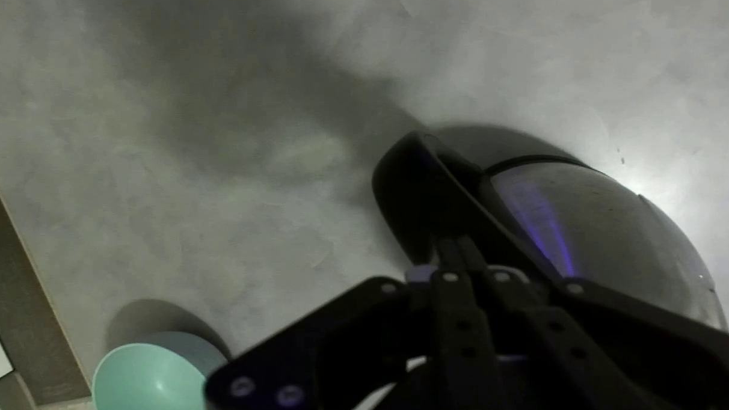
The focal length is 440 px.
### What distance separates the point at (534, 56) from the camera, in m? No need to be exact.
0.35

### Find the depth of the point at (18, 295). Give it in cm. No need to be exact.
162

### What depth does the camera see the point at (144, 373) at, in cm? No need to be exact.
49

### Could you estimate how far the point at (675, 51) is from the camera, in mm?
326

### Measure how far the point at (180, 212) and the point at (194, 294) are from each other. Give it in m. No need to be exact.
0.09

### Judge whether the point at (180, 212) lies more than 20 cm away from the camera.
Yes

